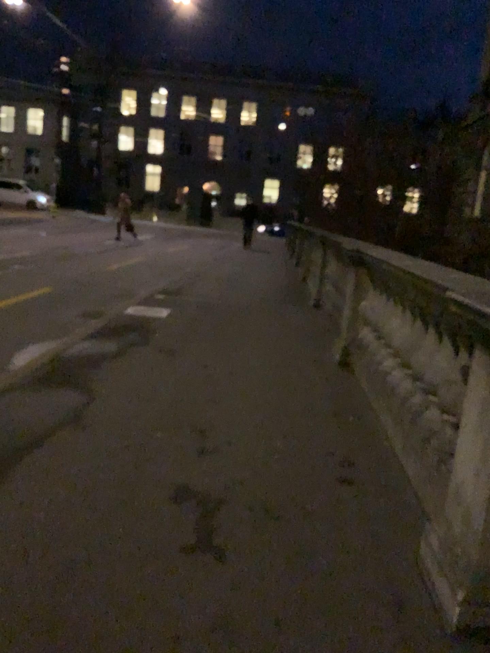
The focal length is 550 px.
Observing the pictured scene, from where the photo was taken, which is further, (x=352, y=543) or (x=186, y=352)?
(x=186, y=352)

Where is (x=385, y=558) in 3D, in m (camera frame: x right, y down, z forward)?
(0.55, 0.93, 2.14)

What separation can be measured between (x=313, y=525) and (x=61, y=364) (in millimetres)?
2768

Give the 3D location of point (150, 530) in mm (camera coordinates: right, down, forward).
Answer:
(-375, 849, 2199)

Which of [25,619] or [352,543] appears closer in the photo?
[25,619]

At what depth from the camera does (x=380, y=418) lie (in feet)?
11.4

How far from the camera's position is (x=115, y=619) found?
1.73m

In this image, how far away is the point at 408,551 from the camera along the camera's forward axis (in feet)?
7.18

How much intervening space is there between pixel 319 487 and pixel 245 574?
2.54 feet

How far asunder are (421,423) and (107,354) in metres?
2.85

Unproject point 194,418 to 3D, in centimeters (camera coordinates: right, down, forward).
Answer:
(-31, 62, 343)

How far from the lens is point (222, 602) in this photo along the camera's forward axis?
1.84 metres

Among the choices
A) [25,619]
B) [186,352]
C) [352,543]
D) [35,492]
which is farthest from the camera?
[186,352]

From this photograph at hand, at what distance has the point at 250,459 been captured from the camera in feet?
9.57

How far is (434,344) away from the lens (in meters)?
2.85

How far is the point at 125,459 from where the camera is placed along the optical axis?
2809mm

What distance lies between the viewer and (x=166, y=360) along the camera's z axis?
4660mm

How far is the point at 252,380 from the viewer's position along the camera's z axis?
425 centimetres

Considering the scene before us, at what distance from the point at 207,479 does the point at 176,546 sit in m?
0.56

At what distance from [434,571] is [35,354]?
3.77 m

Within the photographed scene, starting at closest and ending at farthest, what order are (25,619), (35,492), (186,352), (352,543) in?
(25,619)
(352,543)
(35,492)
(186,352)

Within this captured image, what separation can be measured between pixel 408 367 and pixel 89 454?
186cm
